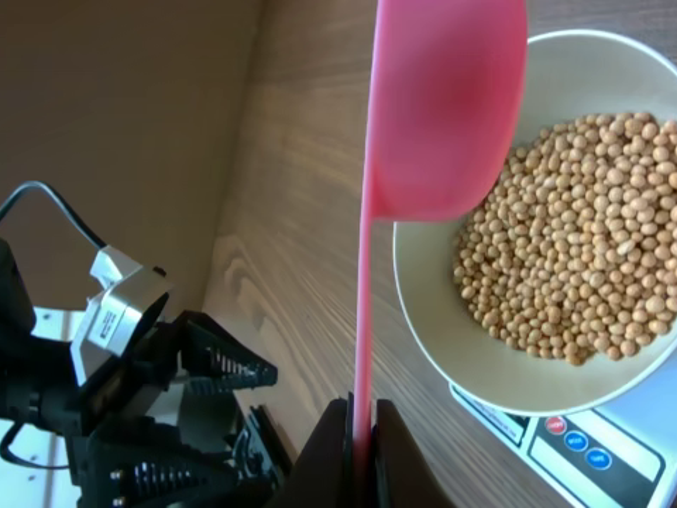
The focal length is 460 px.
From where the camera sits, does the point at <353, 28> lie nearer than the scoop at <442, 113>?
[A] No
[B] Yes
[A]
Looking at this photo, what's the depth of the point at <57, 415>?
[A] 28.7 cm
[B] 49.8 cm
[A]
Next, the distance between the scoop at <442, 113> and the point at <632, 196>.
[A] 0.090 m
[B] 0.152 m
[B]
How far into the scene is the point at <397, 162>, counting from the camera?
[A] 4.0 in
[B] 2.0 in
[A]
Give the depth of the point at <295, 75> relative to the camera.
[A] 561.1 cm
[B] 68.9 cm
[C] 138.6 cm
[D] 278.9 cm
[B]
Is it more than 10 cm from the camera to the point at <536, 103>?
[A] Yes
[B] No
[A]
